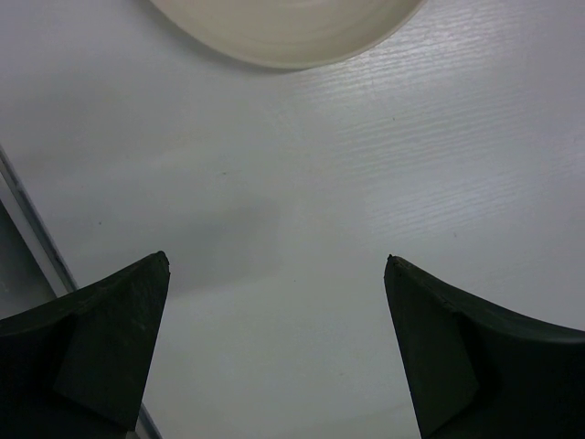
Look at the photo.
At what distance from the camera does point <242, 401> appear?
(a) 545 mm (b) 312 mm
(b) 312 mm
how far away is point <366, 134> from the camera in this shot
(a) 138 mm (b) 246 mm
(b) 246 mm
I need the actual distance from point <456, 94> to point <486, 225>, not the on-screen one.
(a) 107 mm (b) 59 mm (c) 192 mm
(a) 107 mm
